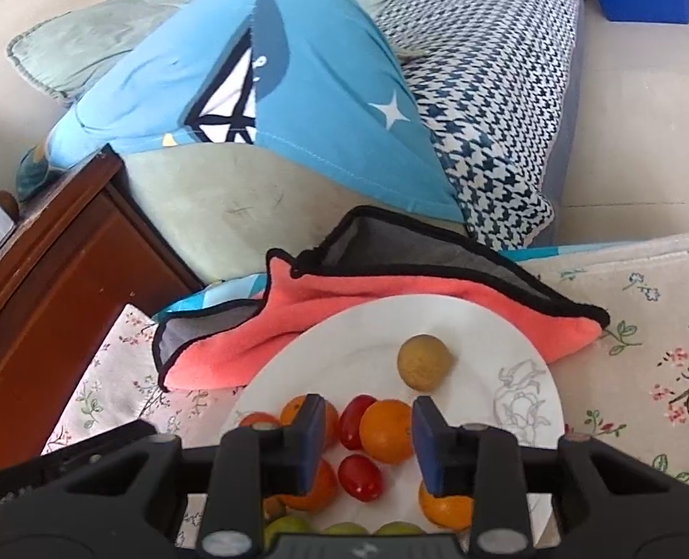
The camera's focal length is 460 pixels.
Input: i need the depth for point (486, 21)
Output: About 22.8 inches.
Input: From the camera, how far is point (669, 64)?
Output: About 36.9 inches.
Input: Which is at less depth: the orange seen at (386, 430) or point (28, 163)?
Output: The orange seen at (386, 430).
Input: Estimate how far from the lens point (198, 379) is.
Output: About 13.5 inches.
Input: Point (56, 198) further away than point (527, 284)? Write 1 for yes and 0 for no.
Output: 1
Input: the depth at point (312, 518)?
Output: About 8.5 inches.
Input: distance between point (56, 198) and the orange seen at (386, 430)?
Output: About 14.3 inches.
